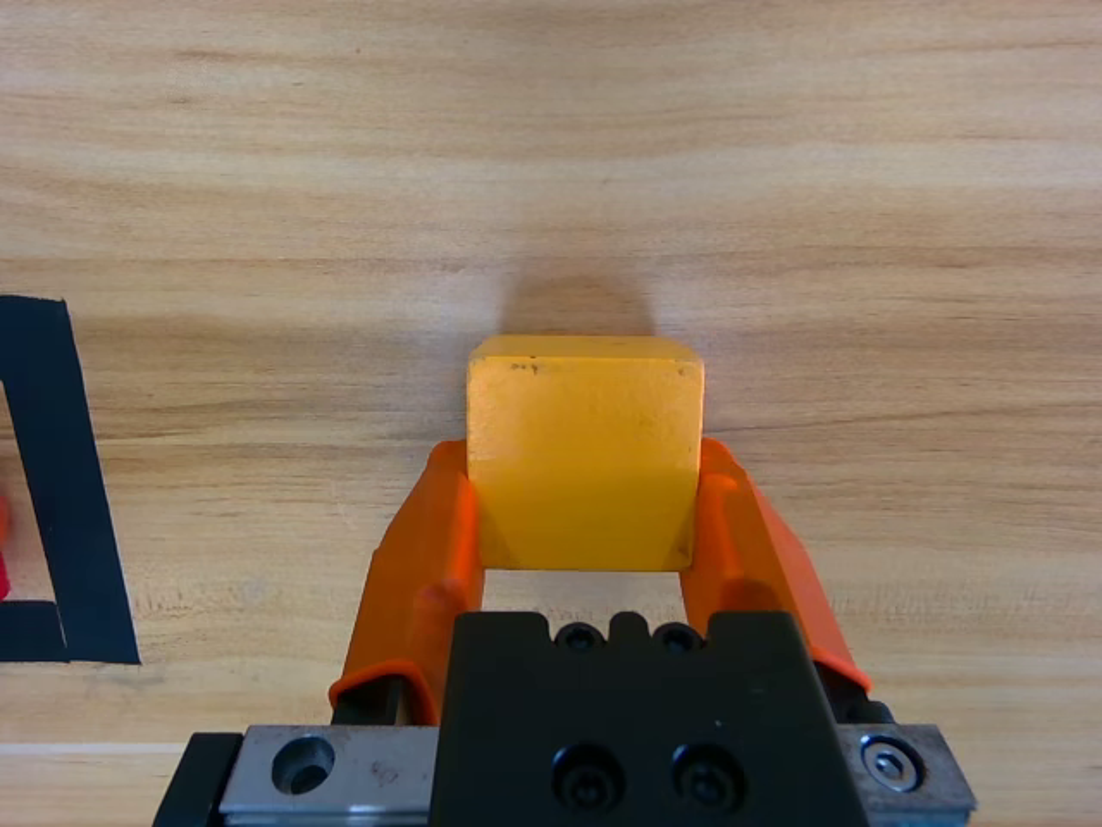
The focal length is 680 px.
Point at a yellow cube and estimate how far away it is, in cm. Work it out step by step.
Position in the image: (582, 422)
Endpoints: (468, 450), (698, 455)
Span in the image = √((698 - 468)² + (455 - 450)²) = 230 px
Actual span ≈ 4.0 cm
Distance = focal length × actual span / span in the image = 680 × 4.0 / 230 = 11.8 cm
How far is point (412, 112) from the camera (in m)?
0.147
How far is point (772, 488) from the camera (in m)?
0.174
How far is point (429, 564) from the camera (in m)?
0.101
